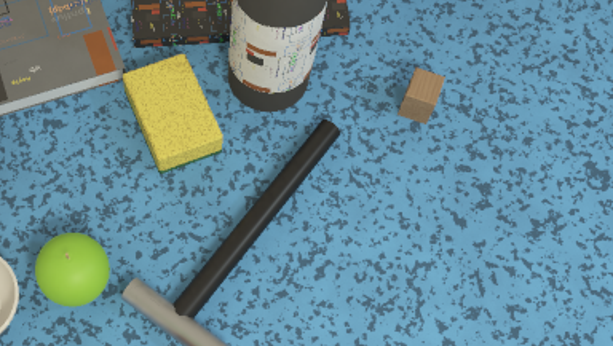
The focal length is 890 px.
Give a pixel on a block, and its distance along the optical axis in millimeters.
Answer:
[422, 96], 938 millimeters

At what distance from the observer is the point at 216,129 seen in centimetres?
90.3

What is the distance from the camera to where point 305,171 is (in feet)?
2.989

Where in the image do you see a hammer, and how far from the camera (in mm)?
(227, 255), 857 mm

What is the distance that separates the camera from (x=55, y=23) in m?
0.952

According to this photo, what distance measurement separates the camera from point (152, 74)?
0.923m

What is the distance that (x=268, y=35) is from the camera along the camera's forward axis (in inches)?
32.80

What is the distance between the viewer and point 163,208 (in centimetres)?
89.8

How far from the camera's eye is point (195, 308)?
83.5cm
